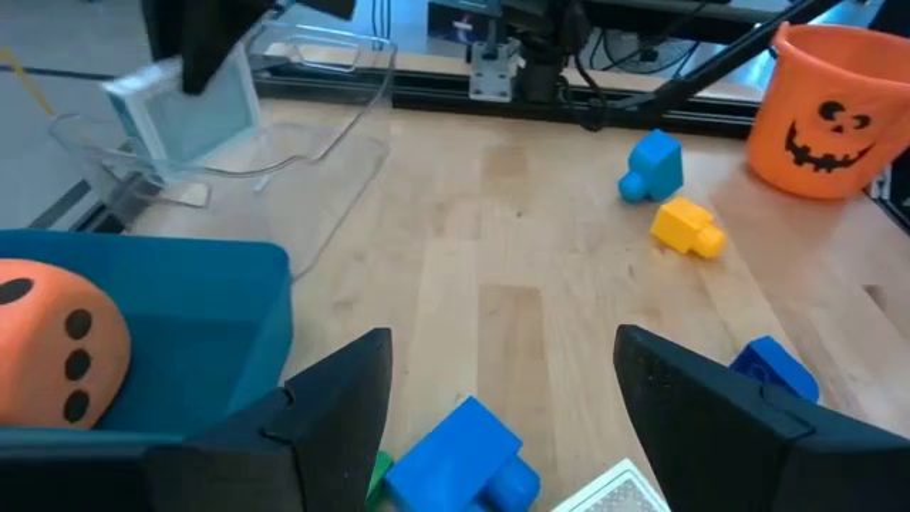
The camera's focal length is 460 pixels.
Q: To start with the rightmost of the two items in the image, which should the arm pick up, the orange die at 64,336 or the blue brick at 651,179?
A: the blue brick
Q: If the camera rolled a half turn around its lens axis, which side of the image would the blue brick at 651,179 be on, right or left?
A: left
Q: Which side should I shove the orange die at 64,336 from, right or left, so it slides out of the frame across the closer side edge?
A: right
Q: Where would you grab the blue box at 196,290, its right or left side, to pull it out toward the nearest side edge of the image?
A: left
